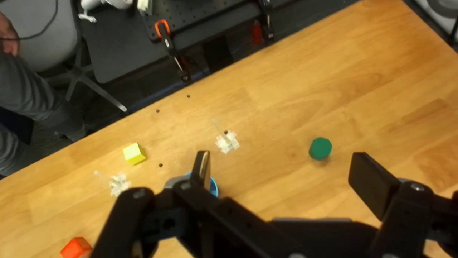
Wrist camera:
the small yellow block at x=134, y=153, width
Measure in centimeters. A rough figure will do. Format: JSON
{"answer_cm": 4}
